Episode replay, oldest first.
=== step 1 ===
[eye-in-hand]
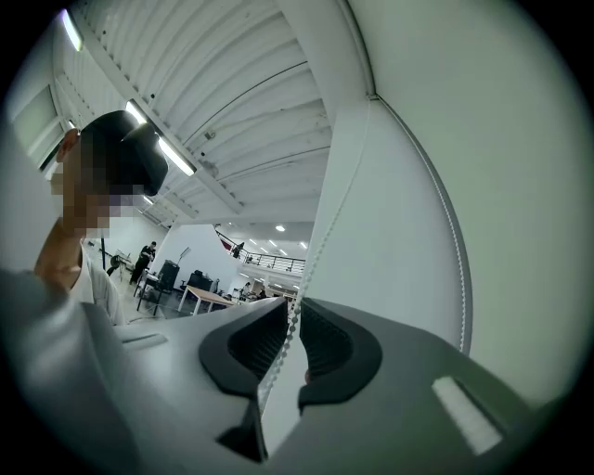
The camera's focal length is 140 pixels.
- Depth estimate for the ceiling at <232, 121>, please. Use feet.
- That's 3.5 ft.
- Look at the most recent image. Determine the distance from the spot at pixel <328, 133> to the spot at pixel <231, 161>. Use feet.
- That's roughly 3.9 ft.
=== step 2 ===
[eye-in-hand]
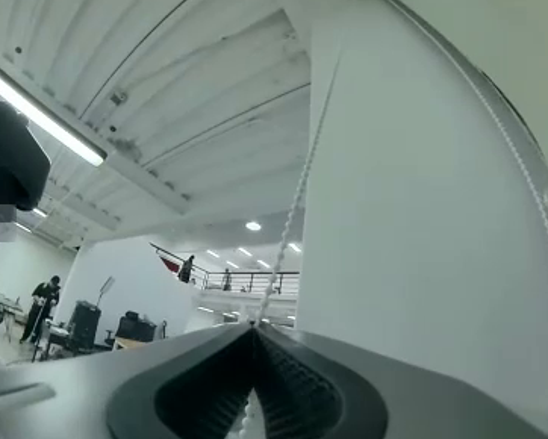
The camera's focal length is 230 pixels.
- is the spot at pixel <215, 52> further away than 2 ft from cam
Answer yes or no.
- Yes.
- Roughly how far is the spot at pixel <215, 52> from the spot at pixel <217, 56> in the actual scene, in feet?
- That's roughly 0.1 ft.
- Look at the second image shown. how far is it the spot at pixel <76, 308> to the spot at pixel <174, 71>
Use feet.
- About 14.0 ft, straight-line.
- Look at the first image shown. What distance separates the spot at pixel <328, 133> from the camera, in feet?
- Looks like 3.3 ft.
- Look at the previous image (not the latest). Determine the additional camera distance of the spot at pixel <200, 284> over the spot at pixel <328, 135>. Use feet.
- About 9.2 ft.
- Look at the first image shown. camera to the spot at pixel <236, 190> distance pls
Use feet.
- It's 6.7 ft away.
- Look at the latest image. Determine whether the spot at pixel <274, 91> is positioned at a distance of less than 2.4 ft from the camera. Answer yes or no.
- No.
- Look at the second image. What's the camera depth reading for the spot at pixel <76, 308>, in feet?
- That's 10.1 ft.
